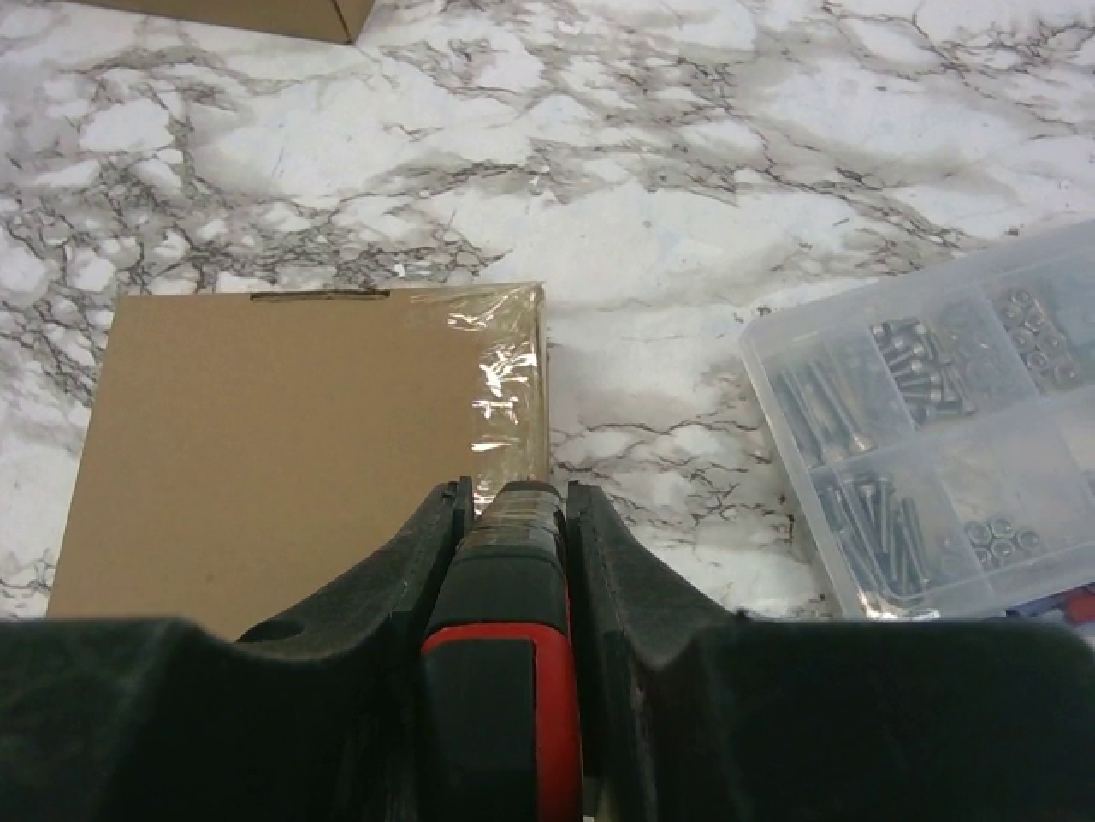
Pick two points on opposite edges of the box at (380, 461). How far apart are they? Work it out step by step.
True span ≈ 18.6 cm
Edges: (80, 470), (547, 456)
Span in pixels = √((547 - 80)² + (470 - 456)²) = 467 px
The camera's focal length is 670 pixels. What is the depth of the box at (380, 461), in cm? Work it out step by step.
Depth = focal length × true span / span in pixels = 670 × 18.6 / 467 = 26.7 cm
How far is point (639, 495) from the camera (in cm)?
30.3
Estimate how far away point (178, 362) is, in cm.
27.3
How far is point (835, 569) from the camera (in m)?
0.252
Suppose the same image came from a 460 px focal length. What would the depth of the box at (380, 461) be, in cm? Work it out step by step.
Depth = focal length × true span / span in pixels = 460 × 18.6 / 467 = 18.3 cm
